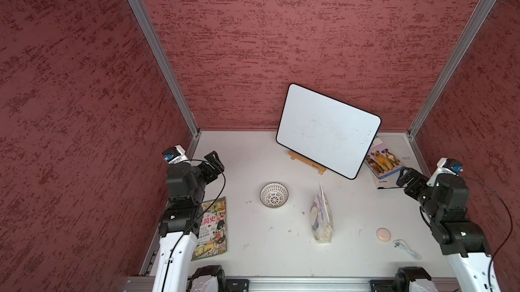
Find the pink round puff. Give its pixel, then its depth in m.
(383, 235), 0.865 m
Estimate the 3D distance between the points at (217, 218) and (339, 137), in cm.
59.3
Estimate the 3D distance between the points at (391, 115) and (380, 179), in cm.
37.9
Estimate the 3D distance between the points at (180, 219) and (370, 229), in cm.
69.1
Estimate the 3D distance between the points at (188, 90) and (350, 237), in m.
0.97
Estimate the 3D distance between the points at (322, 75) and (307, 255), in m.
0.75
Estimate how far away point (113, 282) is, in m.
0.71
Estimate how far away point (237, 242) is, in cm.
85.3
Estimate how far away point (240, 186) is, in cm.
96.2
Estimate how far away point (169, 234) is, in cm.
48.3
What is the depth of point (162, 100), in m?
0.98
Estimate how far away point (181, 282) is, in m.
0.44
